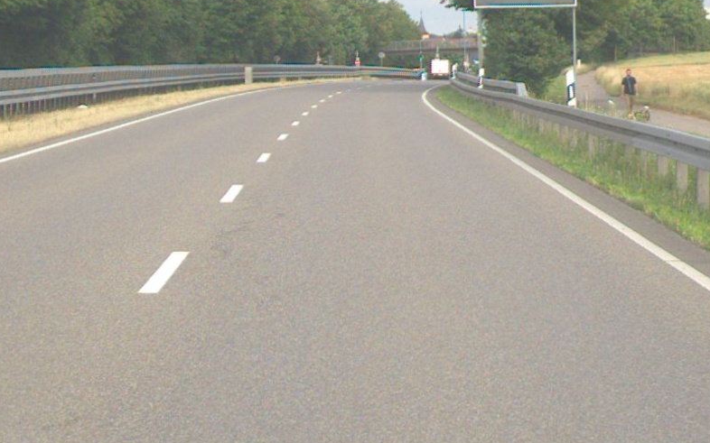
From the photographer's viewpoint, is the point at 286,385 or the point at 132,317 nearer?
the point at 286,385

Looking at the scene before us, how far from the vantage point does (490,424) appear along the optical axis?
12796 mm

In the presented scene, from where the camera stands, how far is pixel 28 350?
627 inches

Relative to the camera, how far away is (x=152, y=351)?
1600 cm

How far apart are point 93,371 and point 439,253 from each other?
28.8 feet

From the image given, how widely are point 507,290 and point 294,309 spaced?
201cm

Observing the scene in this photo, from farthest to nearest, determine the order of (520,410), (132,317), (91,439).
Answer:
(132,317) > (520,410) > (91,439)

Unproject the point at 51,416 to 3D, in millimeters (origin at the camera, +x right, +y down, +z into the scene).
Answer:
(-1277, 813, 13077)

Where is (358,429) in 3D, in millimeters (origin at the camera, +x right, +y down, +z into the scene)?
(12, 836, 12547)

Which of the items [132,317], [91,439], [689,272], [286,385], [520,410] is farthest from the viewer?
[689,272]

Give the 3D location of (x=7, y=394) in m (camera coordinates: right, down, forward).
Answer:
(-1.55, 0.77, 13.88)

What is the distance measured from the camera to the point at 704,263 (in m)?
22.8

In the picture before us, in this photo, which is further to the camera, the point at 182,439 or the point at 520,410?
the point at 520,410

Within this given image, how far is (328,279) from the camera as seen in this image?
69.2ft

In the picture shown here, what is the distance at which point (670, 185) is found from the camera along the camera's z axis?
110ft

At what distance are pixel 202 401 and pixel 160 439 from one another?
4.15 ft

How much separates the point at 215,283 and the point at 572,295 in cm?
239

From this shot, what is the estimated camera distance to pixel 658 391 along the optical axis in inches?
556

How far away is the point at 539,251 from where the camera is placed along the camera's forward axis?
24.1 metres

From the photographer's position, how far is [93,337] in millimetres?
16601

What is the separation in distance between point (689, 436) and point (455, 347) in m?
3.80

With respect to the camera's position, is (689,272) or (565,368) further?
(689,272)

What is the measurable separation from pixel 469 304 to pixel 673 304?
1298 millimetres
